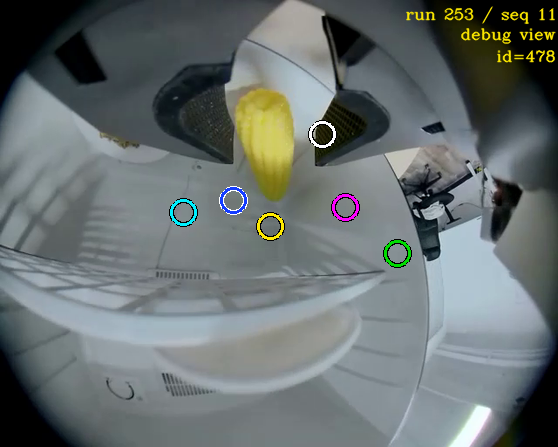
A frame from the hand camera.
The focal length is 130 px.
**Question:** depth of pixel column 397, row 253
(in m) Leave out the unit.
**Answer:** 0.097

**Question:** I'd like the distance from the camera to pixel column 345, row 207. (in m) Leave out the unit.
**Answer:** 0.149

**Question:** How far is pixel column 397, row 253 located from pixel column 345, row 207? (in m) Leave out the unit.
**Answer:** 0.077

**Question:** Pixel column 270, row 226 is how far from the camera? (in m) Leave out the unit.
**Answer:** 0.239

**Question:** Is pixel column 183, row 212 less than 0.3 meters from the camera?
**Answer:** yes

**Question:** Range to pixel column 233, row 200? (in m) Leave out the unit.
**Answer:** 0.214

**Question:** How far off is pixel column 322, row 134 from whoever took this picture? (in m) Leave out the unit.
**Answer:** 0.084

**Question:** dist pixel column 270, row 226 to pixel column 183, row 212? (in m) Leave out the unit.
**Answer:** 0.145

